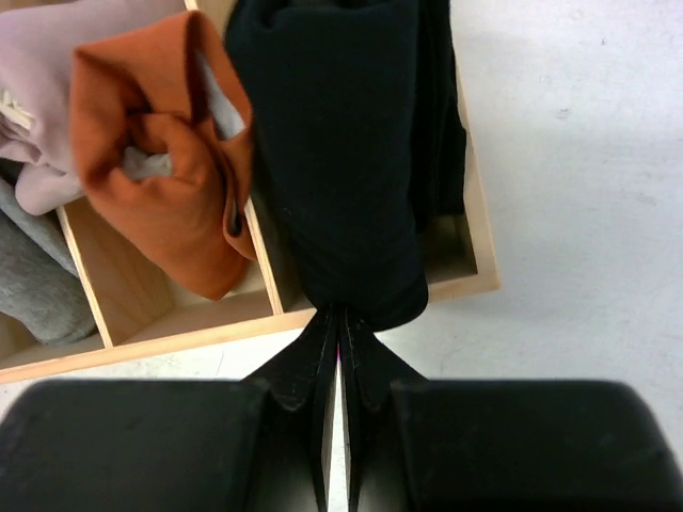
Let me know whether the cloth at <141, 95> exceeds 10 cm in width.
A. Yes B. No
B.
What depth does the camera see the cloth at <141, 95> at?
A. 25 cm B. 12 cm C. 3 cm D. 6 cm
B.
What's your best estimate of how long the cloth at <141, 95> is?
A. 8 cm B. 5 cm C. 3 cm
A.
